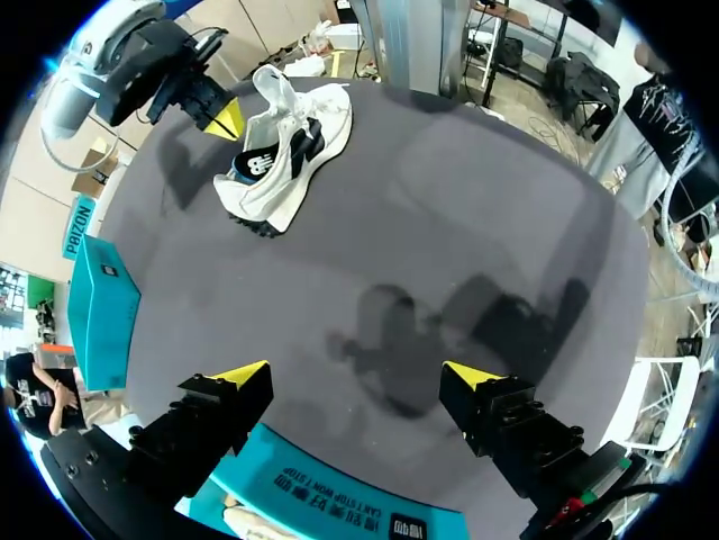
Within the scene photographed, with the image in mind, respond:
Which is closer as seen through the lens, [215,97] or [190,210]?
[215,97]

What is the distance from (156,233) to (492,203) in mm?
673

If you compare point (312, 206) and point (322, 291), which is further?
point (312, 206)

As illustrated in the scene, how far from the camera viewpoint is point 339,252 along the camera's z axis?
0.312 metres

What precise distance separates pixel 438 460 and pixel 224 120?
47.3 cm

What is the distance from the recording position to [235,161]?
0.832ft

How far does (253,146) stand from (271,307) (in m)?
0.233

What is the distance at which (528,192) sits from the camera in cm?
28.1

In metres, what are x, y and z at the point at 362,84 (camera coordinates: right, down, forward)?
(0.010, -0.392, 0.376)

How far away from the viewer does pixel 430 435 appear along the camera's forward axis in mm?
246

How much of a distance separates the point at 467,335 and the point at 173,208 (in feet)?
2.010

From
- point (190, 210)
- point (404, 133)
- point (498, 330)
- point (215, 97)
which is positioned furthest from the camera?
point (190, 210)

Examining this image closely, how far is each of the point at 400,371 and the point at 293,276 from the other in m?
0.188

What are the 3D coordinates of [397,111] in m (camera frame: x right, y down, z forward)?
(0.070, -0.289, 0.346)

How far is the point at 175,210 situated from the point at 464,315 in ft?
1.913

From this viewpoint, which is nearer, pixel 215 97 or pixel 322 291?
pixel 215 97

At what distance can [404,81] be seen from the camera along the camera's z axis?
580 mm

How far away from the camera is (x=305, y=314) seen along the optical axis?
0.999 ft

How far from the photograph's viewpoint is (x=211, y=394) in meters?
0.056

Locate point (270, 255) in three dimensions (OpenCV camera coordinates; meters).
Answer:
(-0.127, -0.028, 0.330)

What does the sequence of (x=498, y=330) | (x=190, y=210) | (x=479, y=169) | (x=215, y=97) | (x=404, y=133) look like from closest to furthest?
(x=215, y=97) < (x=498, y=330) < (x=479, y=169) < (x=404, y=133) < (x=190, y=210)

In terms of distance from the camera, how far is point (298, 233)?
0.329 m

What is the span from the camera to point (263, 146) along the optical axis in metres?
0.296
